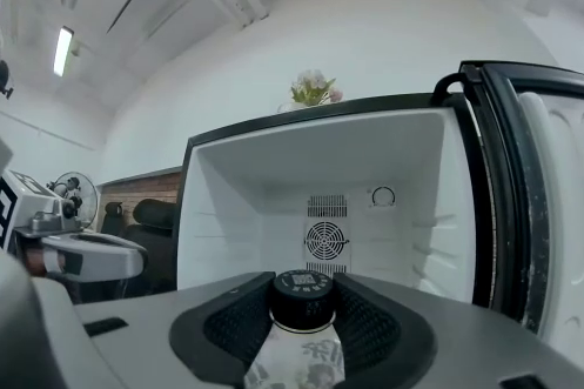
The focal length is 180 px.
For the fan, the width is 80 mm.
From the lens, the black cap is about 82 mm away.
The depth at the fan is 368 mm.
The Euclidean distance from the open fridge @ column 237, row 229 to the fan @ column 326, row 237 measures 191 mm.
Relative to the camera, the open fridge sits at a depth of 363 mm.
